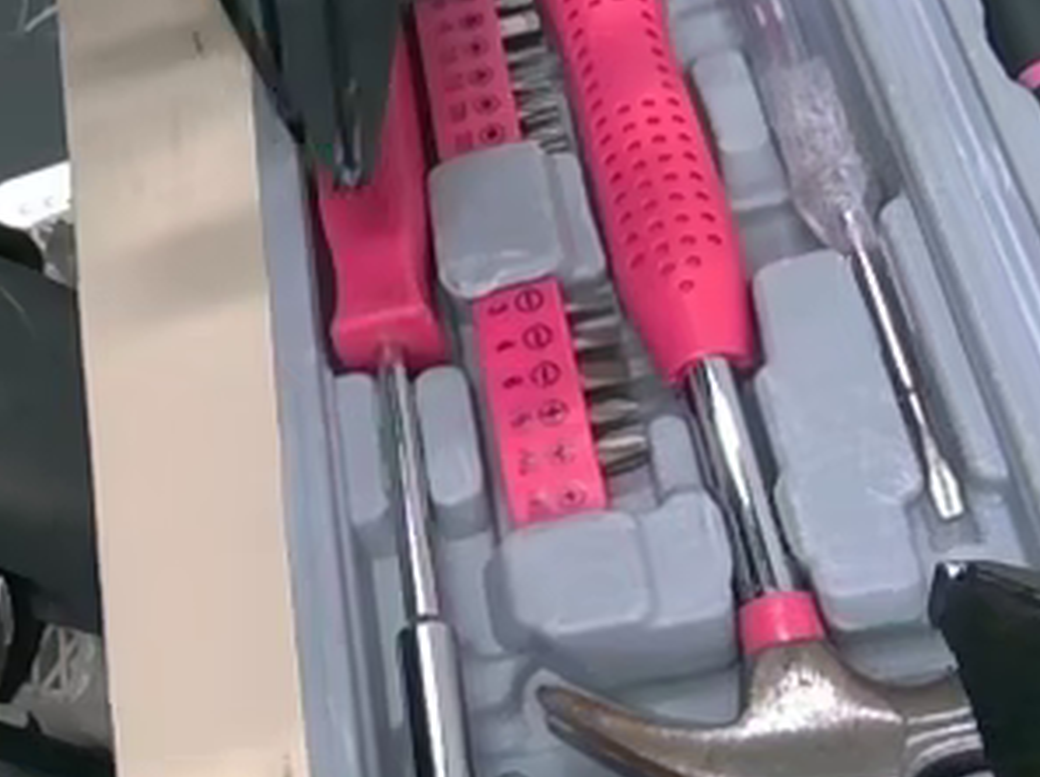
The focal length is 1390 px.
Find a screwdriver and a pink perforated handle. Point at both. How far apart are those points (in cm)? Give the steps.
Screwdriver: pixel (390, 337), depth ≈ 24.2 cm
Pink perforated handle: pixel (656, 180), depth ≈ 24.0 cm
Offset in the image plane ≈ 5.4 cm
Depth offset = 24.2 − 24.0 = 0.2 cm
Distance = √(offset in the image plane² + depth offset²) = √(5.4² + 0.2²) = 5.4 cm
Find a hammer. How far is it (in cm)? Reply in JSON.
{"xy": [828, 743], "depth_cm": 19.6}
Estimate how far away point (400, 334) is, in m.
0.241
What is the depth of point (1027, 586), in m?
0.091
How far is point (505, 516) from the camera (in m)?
0.228
